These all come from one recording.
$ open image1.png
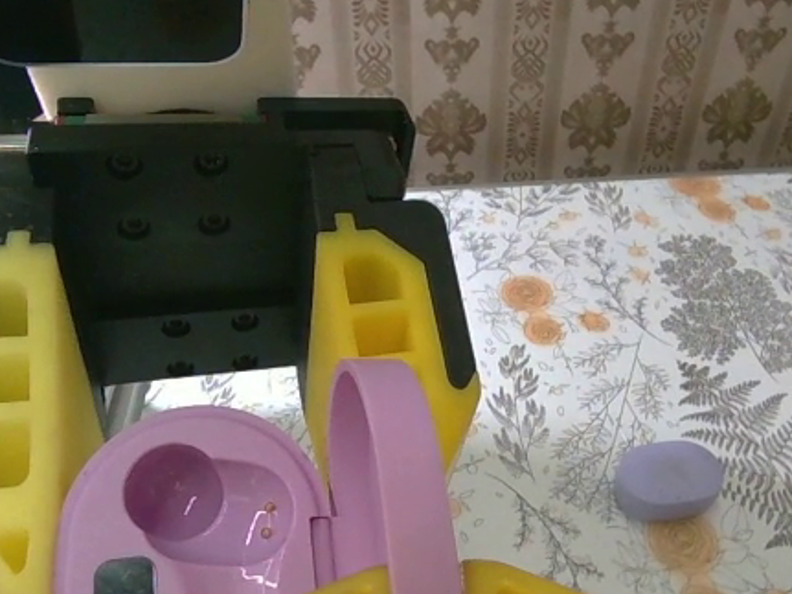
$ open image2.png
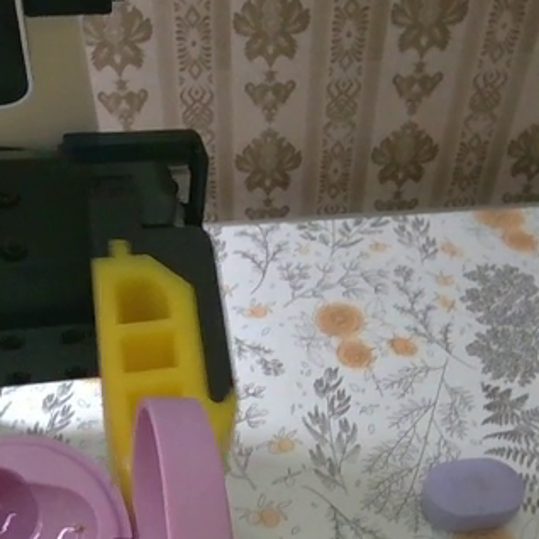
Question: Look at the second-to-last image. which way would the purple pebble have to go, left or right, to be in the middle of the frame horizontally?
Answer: left

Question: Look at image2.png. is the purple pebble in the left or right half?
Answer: right

